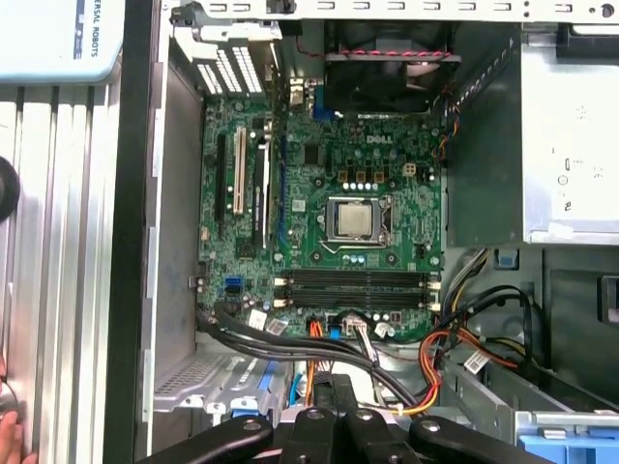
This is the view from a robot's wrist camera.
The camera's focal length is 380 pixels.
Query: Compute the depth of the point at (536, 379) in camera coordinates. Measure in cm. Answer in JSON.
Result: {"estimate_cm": 31.9}
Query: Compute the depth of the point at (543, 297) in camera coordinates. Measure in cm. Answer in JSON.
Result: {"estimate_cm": 38.5}
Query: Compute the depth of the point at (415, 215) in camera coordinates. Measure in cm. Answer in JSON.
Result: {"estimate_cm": 38.7}
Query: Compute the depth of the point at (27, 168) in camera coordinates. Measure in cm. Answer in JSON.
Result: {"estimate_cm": 41.5}
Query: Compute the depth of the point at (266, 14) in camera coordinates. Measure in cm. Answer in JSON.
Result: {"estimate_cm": 24.0}
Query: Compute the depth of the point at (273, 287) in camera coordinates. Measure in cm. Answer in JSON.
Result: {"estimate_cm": 38.3}
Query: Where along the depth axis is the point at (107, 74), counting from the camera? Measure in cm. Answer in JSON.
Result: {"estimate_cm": 38.2}
